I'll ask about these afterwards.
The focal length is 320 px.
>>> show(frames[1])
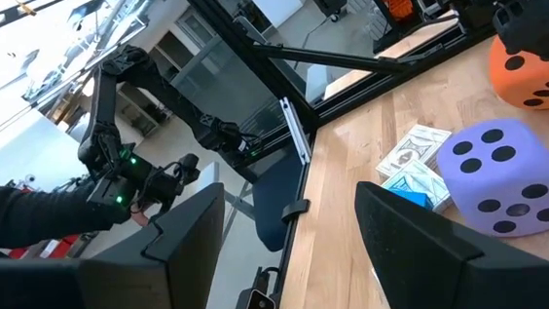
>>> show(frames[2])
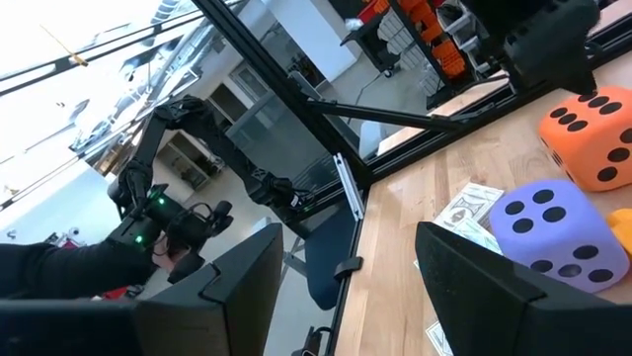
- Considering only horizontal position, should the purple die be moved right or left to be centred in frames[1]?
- left
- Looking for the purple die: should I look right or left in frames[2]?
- right
